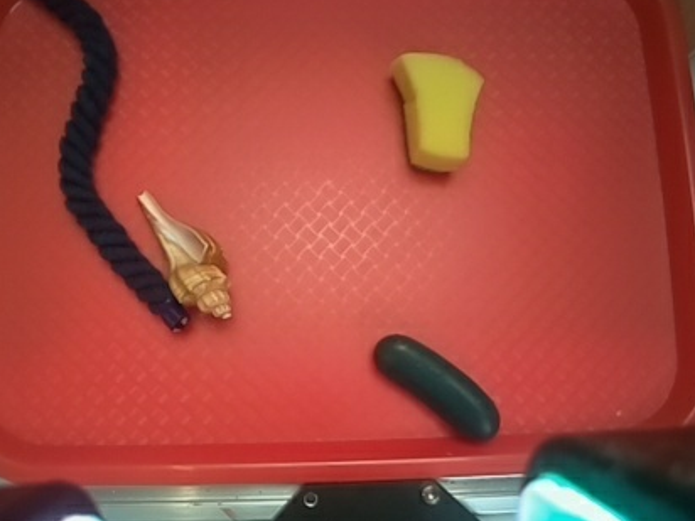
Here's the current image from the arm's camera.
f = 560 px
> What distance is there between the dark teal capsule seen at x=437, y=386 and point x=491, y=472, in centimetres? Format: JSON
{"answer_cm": 5.0}
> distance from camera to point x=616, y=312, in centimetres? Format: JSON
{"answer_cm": 29.9}
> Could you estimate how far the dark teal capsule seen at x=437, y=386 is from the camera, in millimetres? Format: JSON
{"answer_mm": 268}
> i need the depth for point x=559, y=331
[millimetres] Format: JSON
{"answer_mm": 295}
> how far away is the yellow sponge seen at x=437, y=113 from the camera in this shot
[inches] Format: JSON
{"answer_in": 11.3}
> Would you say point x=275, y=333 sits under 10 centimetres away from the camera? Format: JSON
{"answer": false}
